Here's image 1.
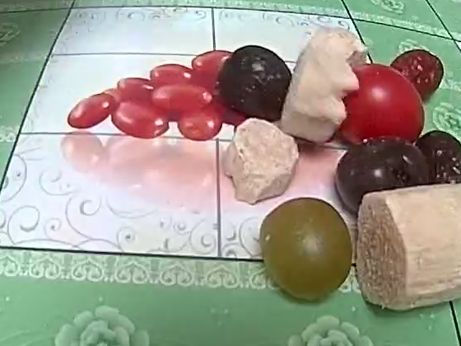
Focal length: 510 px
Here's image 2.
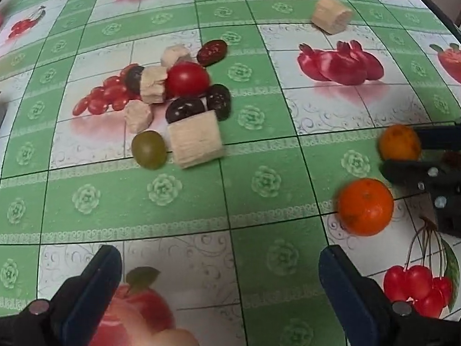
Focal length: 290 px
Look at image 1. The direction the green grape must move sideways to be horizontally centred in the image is left.
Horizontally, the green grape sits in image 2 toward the left.
